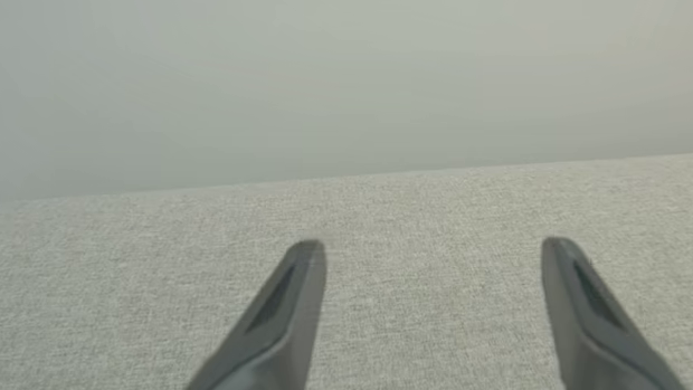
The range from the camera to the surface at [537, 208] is 32.1 cm.
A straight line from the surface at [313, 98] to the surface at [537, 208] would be 31.5 cm long.
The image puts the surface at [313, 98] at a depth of 57.7 cm.
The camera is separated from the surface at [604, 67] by 56.4 cm.
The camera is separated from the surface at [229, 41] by 54.5 cm.
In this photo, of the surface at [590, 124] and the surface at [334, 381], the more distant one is the surface at [590, 124].
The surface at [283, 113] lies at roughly 58.5 cm from the camera.
